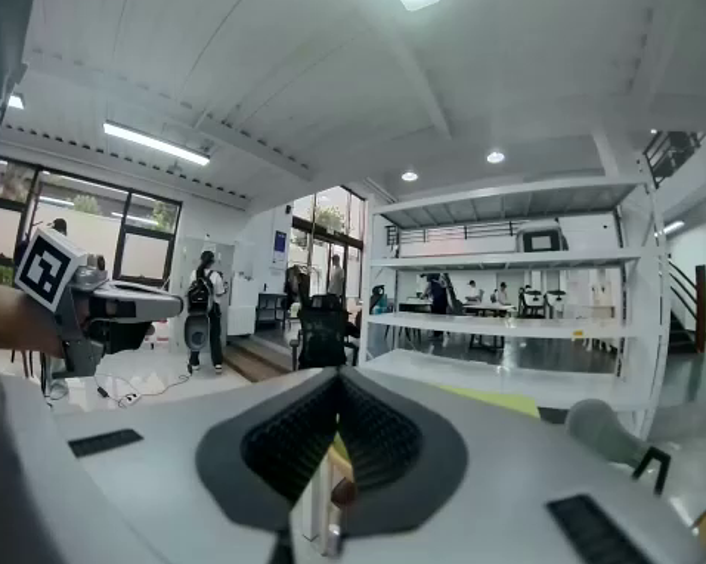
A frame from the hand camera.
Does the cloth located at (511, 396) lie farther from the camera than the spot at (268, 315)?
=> no
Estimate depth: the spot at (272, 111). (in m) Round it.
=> 1.8
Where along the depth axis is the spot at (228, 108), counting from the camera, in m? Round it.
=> 1.7
